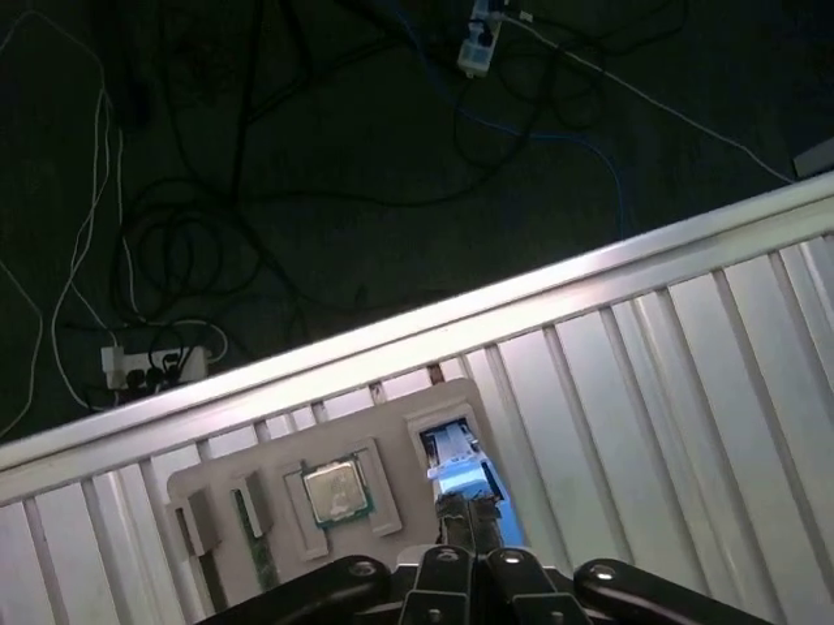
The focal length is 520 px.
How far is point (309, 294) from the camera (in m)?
1.157
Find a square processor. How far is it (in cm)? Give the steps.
Position in the image: (336, 488)
Opposite edges: (329, 464), (346, 520)
Apparent span = √((346 − 329)² + (520 − 464)²) = 59 px
True span ≈ 3.6 cm
Distance from the camera = focal length × true span ÷ apparent span = 520 × 3.6 ÷ 59 = 31.7 cm
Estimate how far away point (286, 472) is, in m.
0.313
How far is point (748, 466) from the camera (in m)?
0.331
